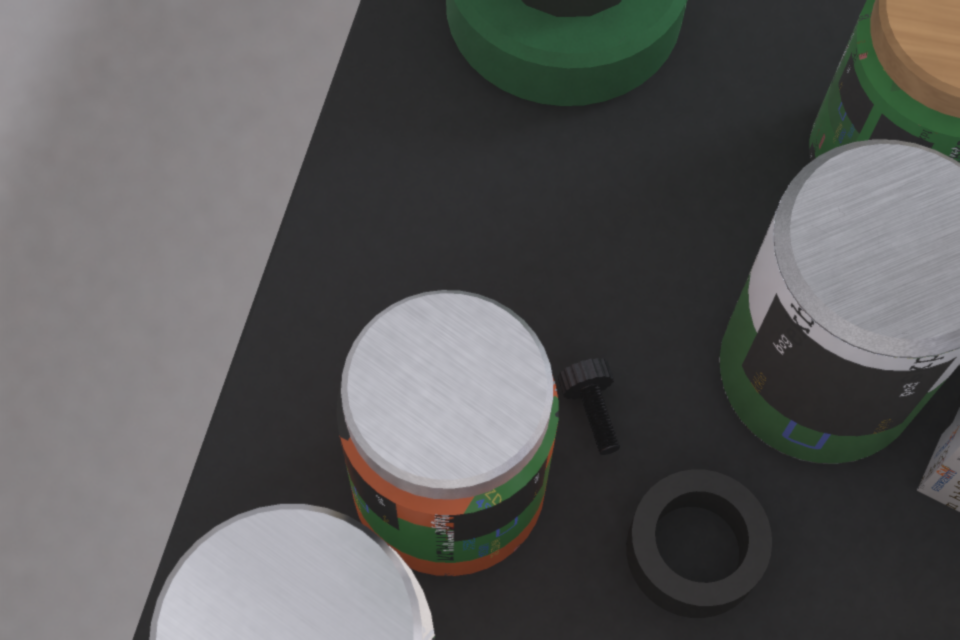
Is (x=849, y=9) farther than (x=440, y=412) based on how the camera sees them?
Yes

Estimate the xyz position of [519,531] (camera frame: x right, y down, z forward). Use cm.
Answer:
(1.3, 7.1, 48.9)

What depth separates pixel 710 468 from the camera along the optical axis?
1.734ft

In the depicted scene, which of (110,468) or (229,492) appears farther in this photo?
(110,468)

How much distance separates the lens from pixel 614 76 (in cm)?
57.0

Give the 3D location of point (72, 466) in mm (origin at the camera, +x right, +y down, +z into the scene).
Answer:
(-257, 92, 923)

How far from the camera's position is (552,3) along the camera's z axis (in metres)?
0.557

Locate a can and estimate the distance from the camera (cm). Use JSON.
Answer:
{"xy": [849, 303], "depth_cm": 43.4}

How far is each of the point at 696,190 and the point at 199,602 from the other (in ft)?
0.954

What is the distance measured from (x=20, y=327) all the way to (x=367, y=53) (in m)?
0.300

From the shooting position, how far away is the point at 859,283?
1.434ft

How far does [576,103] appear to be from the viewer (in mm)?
583

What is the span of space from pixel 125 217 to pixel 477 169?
39.7 centimetres

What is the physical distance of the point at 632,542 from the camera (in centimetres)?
49.8

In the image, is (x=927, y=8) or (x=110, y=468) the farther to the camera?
(x=110, y=468)

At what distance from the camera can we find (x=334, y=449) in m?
0.529

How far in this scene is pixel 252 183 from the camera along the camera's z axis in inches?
46.46
